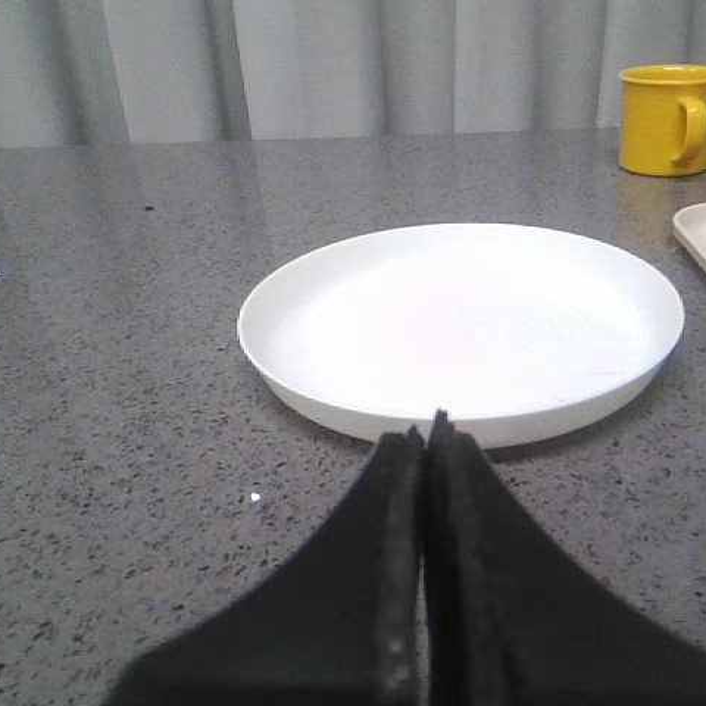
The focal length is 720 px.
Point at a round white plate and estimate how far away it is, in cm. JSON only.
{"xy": [521, 330], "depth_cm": 32.2}
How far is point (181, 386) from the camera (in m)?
0.295
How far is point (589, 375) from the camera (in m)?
0.284
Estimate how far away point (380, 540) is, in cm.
8.3
